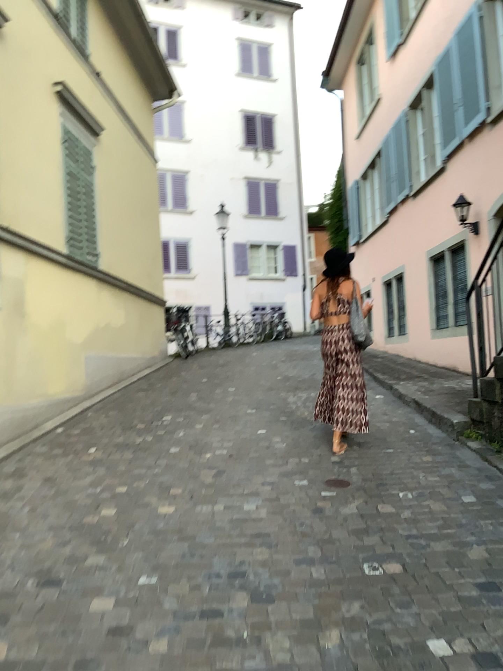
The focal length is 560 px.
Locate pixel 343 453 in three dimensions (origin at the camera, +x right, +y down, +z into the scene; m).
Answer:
(0.73, 0.99, 4.43)

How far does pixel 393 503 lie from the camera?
3449 mm

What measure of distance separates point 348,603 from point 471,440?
2615 mm

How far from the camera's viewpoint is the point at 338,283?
468 cm

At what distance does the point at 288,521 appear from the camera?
3229 millimetres

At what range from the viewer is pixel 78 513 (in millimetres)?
3387

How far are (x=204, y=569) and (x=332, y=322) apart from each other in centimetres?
253

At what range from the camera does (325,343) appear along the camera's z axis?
477 centimetres

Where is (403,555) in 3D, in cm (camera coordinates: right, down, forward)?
(76, 114, 281)

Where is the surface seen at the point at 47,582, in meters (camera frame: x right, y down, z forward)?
(-0.95, 1.18, 2.61)

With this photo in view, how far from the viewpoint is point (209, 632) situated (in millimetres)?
2230

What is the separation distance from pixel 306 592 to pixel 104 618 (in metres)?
0.87

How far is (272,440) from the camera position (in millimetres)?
4867

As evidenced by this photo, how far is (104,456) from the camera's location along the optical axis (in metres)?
4.48

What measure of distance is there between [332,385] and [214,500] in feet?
5.31

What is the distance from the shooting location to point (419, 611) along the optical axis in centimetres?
235

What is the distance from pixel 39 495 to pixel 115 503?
0.57m
